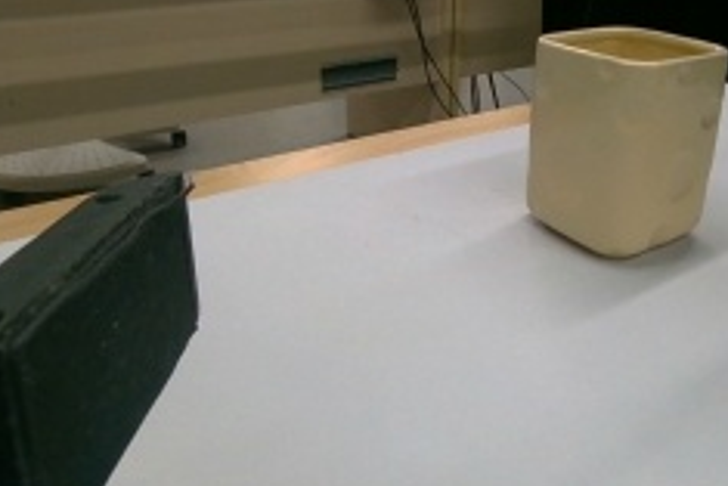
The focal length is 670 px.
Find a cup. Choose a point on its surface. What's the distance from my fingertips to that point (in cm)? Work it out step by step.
Where the fingertips would meet: at (489, 202), depth ≈ 11.4 cm
Cup: at (630, 82), depth ≈ 32.1 cm
Ahead = object depth - fingertip depth = 32.1 - 11.4 = 20.7 cm
Right of the fingertips ≈ 8.5 cm
Down from the fingertips ≈ -4.4 cm
Distance = √(ahead² + right² + down²) = √(20.7² + 8.5² + (-4.4)²) = 22.8 cm
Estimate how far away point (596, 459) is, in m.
0.235
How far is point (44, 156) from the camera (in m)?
1.780
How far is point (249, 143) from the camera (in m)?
2.209
